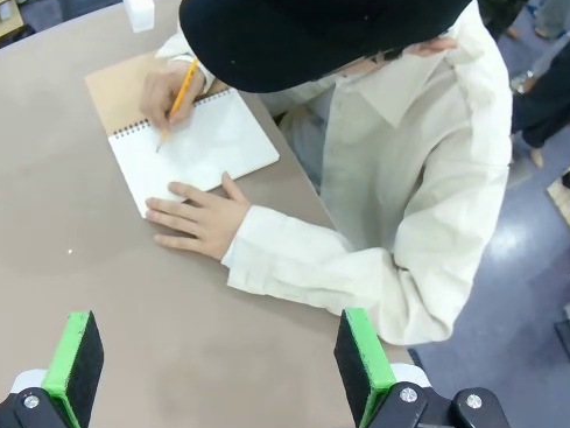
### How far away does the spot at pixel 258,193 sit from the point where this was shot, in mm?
Its depth is about 578 mm.

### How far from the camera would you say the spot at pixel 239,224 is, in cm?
Estimated at 51 cm.

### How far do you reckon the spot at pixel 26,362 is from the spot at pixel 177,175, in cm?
Roughly 32 cm in a straight line.

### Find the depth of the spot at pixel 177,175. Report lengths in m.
Close to 0.57 m.

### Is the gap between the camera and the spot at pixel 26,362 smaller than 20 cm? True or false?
False.

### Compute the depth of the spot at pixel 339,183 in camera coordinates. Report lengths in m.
Approximately 0.66 m.

